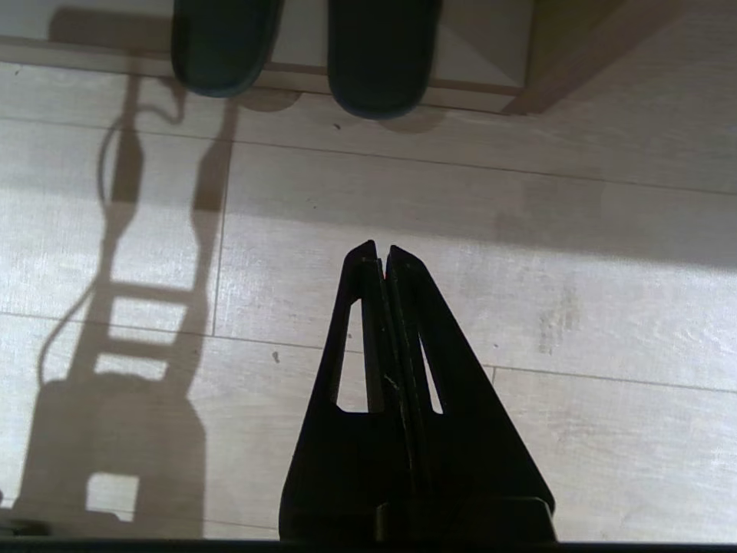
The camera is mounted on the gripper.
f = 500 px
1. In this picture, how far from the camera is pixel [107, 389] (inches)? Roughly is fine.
19 in.
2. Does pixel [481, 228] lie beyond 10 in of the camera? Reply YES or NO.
YES.
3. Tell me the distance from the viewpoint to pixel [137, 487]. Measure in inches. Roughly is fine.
20 in.
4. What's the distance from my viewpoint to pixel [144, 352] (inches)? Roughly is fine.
19 in.
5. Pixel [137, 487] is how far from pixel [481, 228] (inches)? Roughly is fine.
17 in.
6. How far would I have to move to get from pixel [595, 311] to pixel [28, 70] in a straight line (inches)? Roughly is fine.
24 in.
